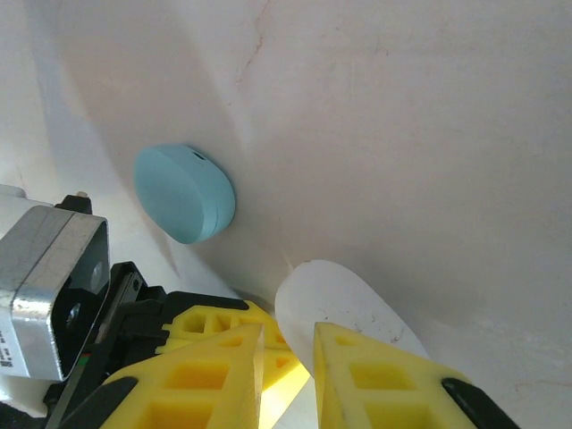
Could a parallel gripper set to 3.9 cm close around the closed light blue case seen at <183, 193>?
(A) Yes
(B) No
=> B
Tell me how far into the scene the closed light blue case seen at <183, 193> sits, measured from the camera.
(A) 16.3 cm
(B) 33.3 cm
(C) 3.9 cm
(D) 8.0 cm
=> A
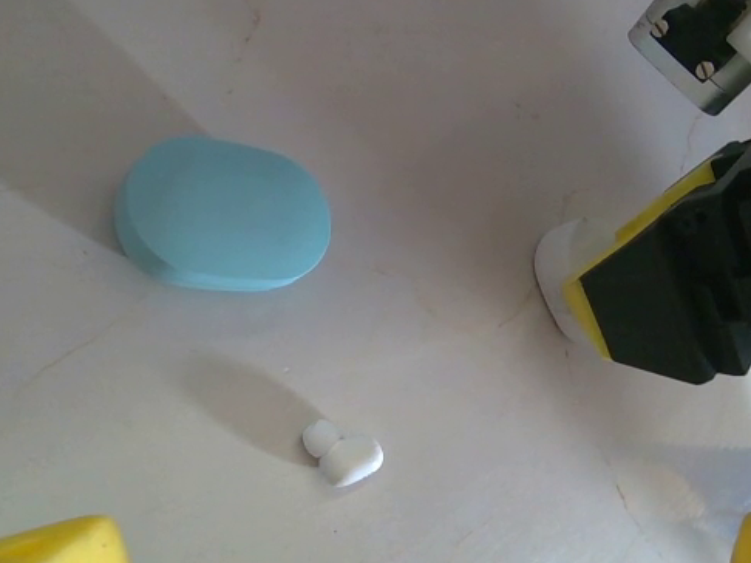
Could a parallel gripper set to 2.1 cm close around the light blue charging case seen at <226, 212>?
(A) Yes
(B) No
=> B
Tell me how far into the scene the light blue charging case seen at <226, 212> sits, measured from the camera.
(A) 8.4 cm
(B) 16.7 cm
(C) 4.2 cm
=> B
